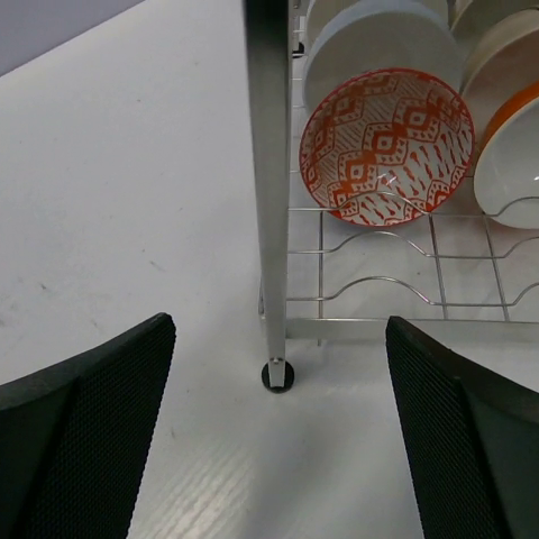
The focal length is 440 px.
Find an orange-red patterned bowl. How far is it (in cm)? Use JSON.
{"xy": [393, 134], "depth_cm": 29.7}
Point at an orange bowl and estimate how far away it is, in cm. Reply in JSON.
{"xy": [526, 96], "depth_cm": 27.9}
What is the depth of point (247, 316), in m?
0.339
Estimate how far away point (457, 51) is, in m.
0.297
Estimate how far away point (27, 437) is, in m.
0.070
